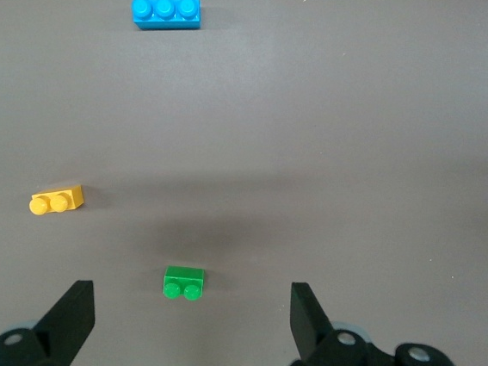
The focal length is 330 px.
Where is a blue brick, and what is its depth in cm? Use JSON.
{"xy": [163, 12], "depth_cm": 45.7}
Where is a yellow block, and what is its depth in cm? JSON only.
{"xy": [58, 200], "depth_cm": 49.4}
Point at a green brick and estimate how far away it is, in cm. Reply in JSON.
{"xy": [182, 280], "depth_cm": 53.2}
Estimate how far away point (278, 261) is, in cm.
57.1
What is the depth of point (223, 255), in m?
0.567
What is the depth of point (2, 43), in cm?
50.4
